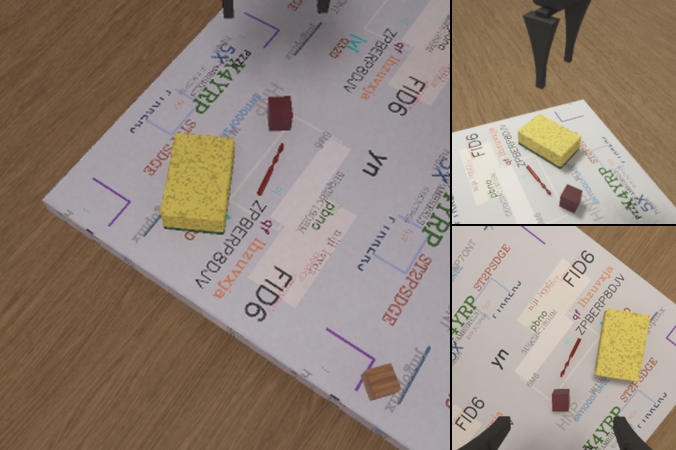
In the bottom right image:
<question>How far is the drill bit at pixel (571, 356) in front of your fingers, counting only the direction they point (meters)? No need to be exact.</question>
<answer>0.23 meters in the pointing direction.</answer>
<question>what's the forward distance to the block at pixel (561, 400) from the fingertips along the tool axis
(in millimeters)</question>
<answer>Approximately 205 millimeters.</answer>
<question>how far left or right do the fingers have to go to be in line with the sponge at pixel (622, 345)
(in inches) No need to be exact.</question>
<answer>3 inches right or so.</answer>
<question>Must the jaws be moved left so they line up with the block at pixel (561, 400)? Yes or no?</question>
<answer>Yes.</answer>
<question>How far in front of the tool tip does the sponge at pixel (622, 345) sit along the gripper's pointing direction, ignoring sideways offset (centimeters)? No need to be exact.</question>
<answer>I'd say 19 centimeters.</answer>
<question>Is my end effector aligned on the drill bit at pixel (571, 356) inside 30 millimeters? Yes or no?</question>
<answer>Yes.</answer>
